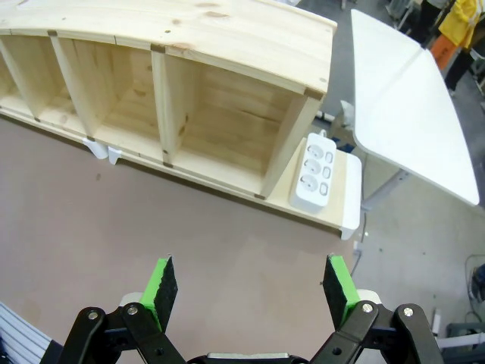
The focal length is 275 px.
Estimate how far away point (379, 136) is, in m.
0.793
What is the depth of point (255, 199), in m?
0.537
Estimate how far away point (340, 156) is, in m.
0.632
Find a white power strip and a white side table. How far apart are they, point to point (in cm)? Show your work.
White power strip: at (313, 173), depth ≈ 54.1 cm
White side table: at (409, 114), depth ≈ 90.7 cm
Difference across the image ≈ 56.8 cm
Depth difference = 90.7 − 54.1 = 36.6 cm
Total distance = √(difference across the image² + depth difference²) = √(56.8² + 36.6²) = 67.6 cm
